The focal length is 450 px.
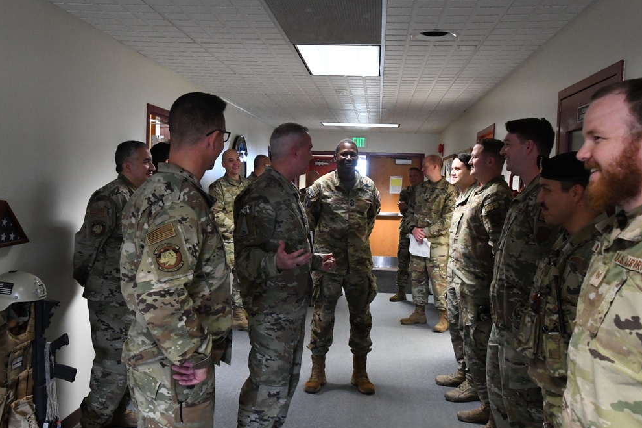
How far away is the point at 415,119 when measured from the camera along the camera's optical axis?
23.8ft

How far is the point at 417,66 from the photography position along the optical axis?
3896 mm

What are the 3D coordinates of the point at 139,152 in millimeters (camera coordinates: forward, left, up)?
(2655, 1077, 365)

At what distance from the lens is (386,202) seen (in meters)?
9.61

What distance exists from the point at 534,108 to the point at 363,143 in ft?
20.1

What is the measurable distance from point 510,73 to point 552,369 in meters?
3.28

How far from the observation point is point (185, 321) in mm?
1424

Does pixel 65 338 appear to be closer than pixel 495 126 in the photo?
Yes

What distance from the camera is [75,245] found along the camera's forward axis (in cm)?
247

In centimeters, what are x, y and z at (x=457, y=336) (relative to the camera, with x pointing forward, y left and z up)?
(318, -97, -87)

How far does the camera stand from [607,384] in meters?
0.94

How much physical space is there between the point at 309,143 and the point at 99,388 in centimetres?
176

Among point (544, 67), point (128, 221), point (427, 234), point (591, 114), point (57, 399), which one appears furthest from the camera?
point (427, 234)

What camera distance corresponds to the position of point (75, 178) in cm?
279

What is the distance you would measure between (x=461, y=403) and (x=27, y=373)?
2.55 m

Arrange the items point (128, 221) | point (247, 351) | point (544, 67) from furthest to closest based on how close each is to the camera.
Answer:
point (247, 351) → point (544, 67) → point (128, 221)

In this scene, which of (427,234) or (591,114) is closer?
(591,114)

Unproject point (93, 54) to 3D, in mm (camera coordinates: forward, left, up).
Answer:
(2965, 1503, 1051)

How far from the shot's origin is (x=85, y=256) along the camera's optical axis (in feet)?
8.06

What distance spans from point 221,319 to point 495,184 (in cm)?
185

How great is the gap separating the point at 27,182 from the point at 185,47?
5.42ft

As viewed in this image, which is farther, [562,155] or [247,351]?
[247,351]

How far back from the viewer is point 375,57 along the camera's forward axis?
11.9 ft
